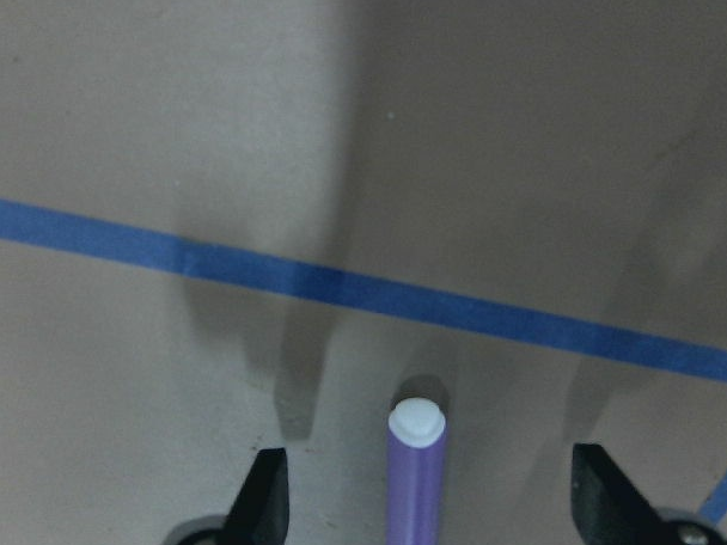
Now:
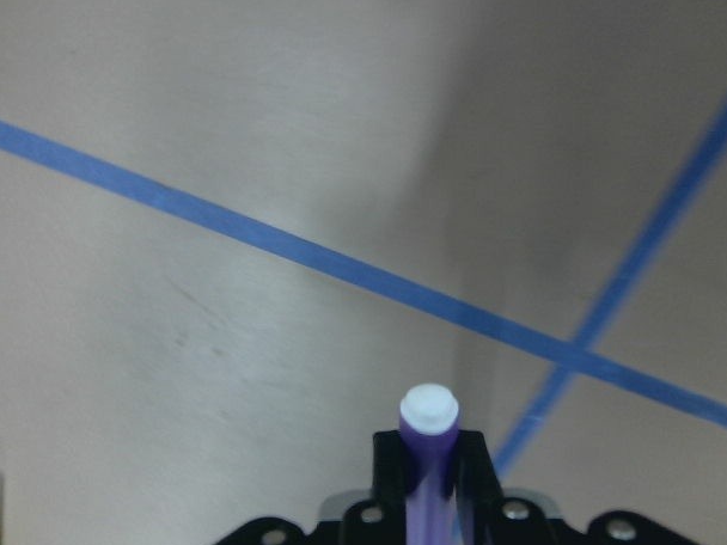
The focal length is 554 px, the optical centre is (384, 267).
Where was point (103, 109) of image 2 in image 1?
[84, 141]
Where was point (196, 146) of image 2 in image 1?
[237, 174]
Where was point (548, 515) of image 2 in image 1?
on the gripper
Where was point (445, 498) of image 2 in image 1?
on the gripper
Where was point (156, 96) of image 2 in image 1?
[162, 107]
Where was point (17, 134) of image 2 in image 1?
out of view
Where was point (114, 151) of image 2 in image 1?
[113, 202]
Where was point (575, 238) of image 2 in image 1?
out of view
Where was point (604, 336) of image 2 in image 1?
out of view
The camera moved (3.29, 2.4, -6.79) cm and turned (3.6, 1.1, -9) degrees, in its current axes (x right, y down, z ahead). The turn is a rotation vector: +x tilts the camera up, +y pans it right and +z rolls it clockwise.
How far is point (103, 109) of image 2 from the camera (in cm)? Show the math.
Same point in image 1: (84, 141)
Lens distortion: small
Corrected for the turn = (84, 141) rotated by (-3.6, -1.1, 9) degrees = (95, 130)
Disparity in y = 130 − 109 = 21 px
Pixels from centre = 130 − 267 = -137 px
Depth = (focal length × move down − pixels from centre × move ahead) ÷ disparity = (554 × 2.4 − (-137) × (-6.79)) ÷ 21 = (1329.6 − 930.23) ÷ 21 = 399.37 ÷ 21 = 19.0 cm
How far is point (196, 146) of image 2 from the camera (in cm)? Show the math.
Same point in image 1: (237, 174)
Lens distortion: small
Corrected for the turn = (237, 174) rotated by (-3.6, -1.1, 9) degrees = (241, 186)
Disparity in x = 241 − 196 = 45 px
Pixels from centre = 241 − 384 = -143 px
Depth = (focal length × move right − pixels from centre × move ahead) ÷ disparity = (554 × 3.29 − (-143) × (-6.79)) ÷ 45 = (1822.66 − 970.97) ÷ 45 = 851.69 ÷ 45 = 18.9 cm
